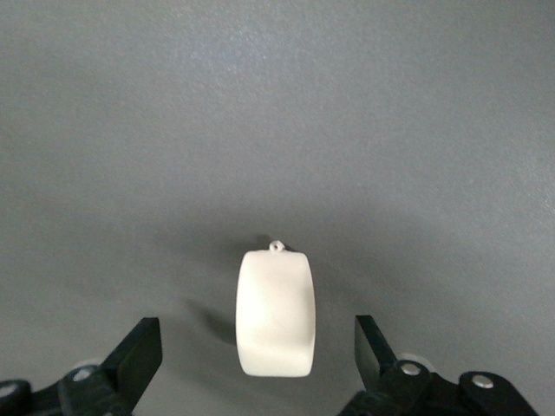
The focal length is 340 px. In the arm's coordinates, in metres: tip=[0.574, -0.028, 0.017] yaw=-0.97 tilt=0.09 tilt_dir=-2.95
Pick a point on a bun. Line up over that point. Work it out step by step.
Bun: pixel (274, 314)
Going straight down, the gripper lands at: (259, 338)
Offset right in the picture ≈ 0.010 m
Offset up in the picture ≈ 0.021 m
Picture right, in the arm's axes = (cos(yaw), sin(yaw)) = (cos(-0.97), sin(-0.97)) = (0.565, -0.825)
Picture up, in the arm's axes = (-sin(yaw), cos(yaw)) = (0.825, 0.565)
Move = offset right × picture right + offset up × picture up = 0.010 × (0.565, -0.825) + 0.021 × (0.825, 0.565) = (0.023, 0.004) m
Goal = tip + move = (0.574, -0.028) + (0.023, 0.004) = (0.597, -0.024) m
Distance to move = √(0.023² + 0.004²) = 0.023 m
Already lined up (within 0.02 m)? 0.023 ≥ 0.02, so no
